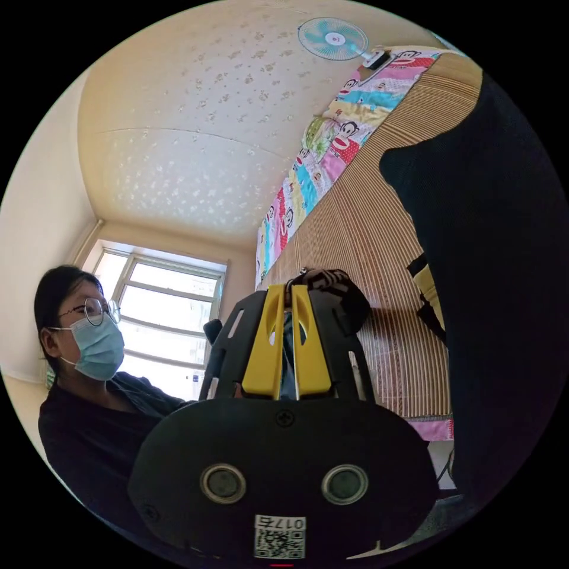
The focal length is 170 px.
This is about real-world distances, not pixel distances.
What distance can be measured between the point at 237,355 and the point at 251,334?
13 millimetres

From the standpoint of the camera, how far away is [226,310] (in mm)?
1776

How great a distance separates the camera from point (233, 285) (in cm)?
191.3

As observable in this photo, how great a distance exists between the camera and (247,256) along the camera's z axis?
83.95 inches

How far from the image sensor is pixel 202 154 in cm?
106.5

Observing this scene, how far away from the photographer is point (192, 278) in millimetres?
1979

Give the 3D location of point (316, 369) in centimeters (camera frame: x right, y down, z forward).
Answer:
(1.4, 3.3, 6.5)

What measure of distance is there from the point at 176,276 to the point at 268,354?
231.3 cm

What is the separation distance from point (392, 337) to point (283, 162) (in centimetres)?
147.9

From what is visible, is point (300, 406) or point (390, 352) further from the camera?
point (390, 352)

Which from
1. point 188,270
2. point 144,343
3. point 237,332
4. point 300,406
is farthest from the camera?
point 188,270

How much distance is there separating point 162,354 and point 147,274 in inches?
41.69

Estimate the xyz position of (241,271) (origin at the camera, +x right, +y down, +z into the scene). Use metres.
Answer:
(-0.534, -0.246, 2.023)

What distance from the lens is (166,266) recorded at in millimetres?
1854

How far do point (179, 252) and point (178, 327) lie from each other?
0.907 m

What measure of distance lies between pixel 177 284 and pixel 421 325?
2293 mm

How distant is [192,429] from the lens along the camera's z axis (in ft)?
0.124

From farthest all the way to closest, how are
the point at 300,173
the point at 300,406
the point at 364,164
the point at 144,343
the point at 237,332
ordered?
the point at 144,343
the point at 300,173
the point at 364,164
the point at 237,332
the point at 300,406

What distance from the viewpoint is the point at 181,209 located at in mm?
1559

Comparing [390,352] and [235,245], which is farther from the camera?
[235,245]

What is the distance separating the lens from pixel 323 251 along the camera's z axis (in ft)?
1.994

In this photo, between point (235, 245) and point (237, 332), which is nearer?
point (237, 332)

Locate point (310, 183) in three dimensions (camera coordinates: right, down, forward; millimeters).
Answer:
(150, -616, 831)
